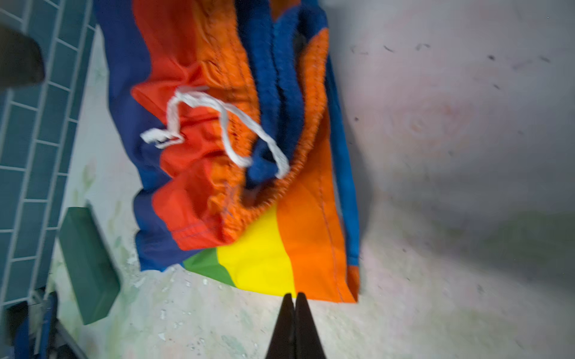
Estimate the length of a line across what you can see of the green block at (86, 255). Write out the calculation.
True size ≈ 20.3 cm
Edges: (72, 207), (105, 316)
Size in the image = sqrt((105 - 72)^2 + (316 - 207)^2) = 114 px
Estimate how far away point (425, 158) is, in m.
0.15
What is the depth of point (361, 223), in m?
0.17
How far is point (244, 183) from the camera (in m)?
0.14
